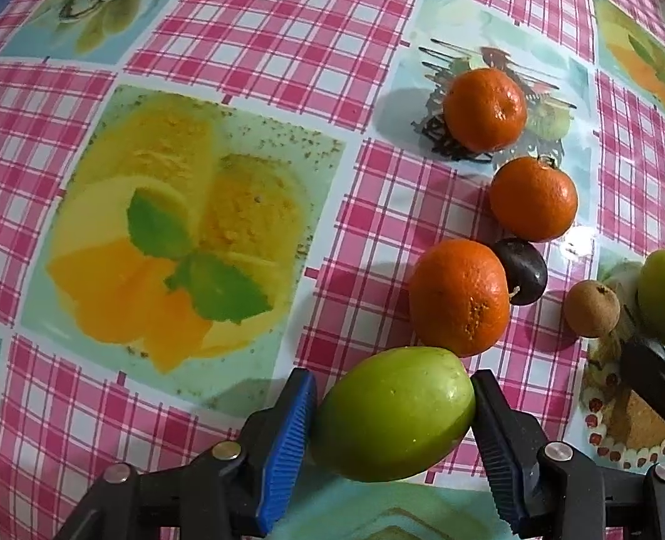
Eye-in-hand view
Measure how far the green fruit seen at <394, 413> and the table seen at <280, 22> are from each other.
About 0.176 meters.
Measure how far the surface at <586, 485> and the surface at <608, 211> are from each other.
About 0.160 meters.
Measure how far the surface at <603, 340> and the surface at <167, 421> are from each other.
About 0.190 meters.
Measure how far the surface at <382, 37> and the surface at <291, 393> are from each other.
About 0.163 meters.
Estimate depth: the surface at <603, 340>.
Maybe 0.147 meters.
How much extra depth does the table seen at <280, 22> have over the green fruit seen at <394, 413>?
Roughly 0.067 meters farther from the camera.
